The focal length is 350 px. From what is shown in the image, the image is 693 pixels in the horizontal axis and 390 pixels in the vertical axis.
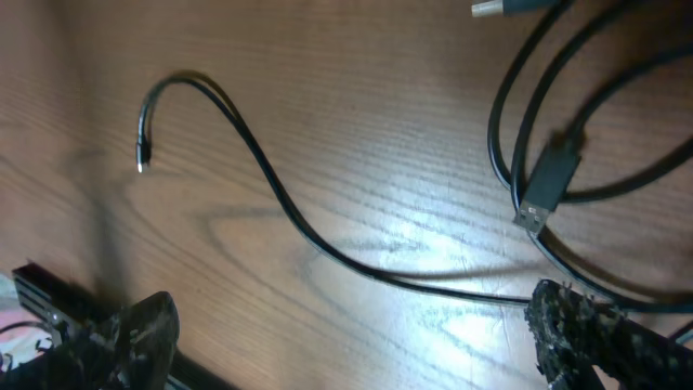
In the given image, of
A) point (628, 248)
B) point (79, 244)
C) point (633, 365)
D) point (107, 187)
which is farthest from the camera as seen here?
point (79, 244)

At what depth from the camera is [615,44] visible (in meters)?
0.139

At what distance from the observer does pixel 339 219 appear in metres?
0.223

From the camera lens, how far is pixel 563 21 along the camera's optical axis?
0.145 metres

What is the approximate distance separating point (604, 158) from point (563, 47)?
0.051m

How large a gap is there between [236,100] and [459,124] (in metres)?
0.146

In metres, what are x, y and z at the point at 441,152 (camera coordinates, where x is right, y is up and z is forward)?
(0.051, 0.021, 0.183)

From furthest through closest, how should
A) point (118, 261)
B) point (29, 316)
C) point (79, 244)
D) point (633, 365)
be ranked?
point (29, 316), point (79, 244), point (118, 261), point (633, 365)

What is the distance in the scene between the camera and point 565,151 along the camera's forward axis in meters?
0.149

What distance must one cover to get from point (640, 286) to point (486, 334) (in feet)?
0.251

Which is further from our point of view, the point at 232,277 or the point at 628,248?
the point at 232,277

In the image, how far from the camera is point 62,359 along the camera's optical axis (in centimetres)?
6.1

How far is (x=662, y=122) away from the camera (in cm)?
13.9

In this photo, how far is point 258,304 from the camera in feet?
0.922

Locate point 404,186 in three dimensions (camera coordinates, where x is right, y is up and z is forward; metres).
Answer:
(0.034, 0.003, 0.197)

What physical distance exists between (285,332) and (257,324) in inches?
1.12

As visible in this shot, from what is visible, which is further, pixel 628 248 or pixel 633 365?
pixel 628 248

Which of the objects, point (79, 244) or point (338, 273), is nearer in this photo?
point (338, 273)

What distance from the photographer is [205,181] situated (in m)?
0.272

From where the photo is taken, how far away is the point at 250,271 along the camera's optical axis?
27.5 centimetres

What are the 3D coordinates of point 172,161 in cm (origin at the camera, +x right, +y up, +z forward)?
(-13.9, 2.5, 28.4)

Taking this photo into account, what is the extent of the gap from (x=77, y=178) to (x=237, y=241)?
221mm

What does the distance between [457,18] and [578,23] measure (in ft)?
0.161
